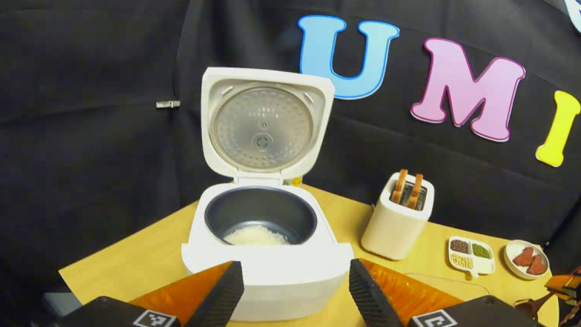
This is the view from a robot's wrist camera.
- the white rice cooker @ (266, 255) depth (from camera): 26.8 cm
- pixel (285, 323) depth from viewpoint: 33.2 cm
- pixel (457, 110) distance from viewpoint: 58.3 cm
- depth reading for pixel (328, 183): 82.5 cm
